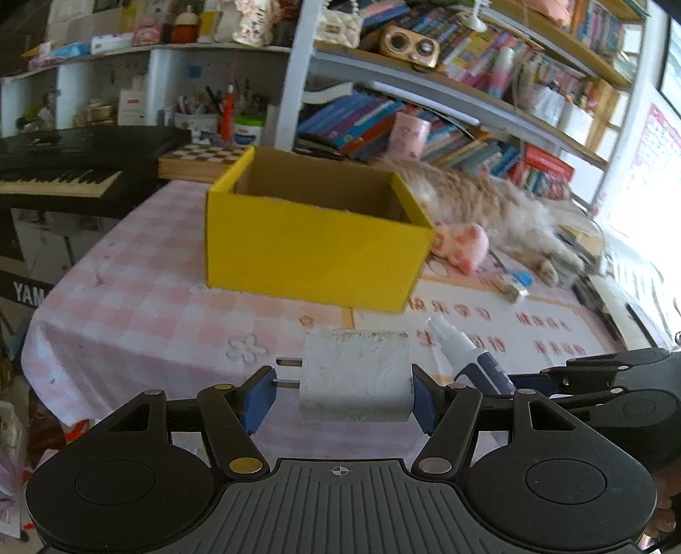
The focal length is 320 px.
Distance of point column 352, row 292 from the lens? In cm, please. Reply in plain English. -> Relative to the camera, point column 352, row 292 sits at a depth of 35.6cm.
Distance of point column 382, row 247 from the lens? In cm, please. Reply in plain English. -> Relative to the camera, point column 382, row 247 sits at a depth of 32.3cm.
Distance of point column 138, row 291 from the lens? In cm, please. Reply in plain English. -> Relative to the camera, point column 138, row 291 sits at a depth of 30.6cm.
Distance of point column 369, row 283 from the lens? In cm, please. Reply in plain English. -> Relative to the camera, point column 369, row 283 sits at a depth of 34.9cm.
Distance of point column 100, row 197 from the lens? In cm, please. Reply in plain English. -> Relative to the camera, point column 100, row 197 sits at a depth of 44.4cm.
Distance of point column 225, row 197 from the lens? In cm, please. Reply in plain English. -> Relative to the camera, point column 225, row 197 sits at a depth of 28.4cm.
